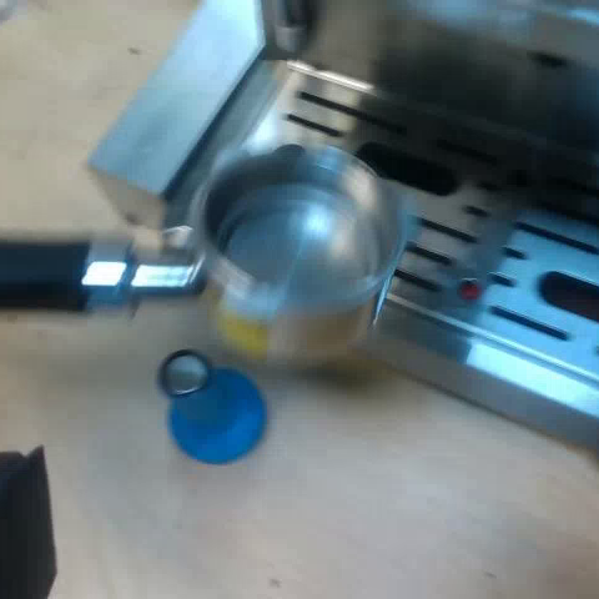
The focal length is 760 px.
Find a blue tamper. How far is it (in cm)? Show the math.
Location: (215, 417)
Edges: (169, 414), (261, 393)
Apparent size = sqrt((261 - 169)^2 + (414 - 393)^2) = 94 px
Physical size ≈ 4.8 cm
Distance from the camera = focal length * physical size / apparent size = 760 * 4.8 / 94 = 38.8 cm
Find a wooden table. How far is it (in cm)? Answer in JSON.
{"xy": [407, 501], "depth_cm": 37.2}
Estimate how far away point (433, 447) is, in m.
0.382
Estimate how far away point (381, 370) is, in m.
0.402
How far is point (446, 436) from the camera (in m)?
0.384
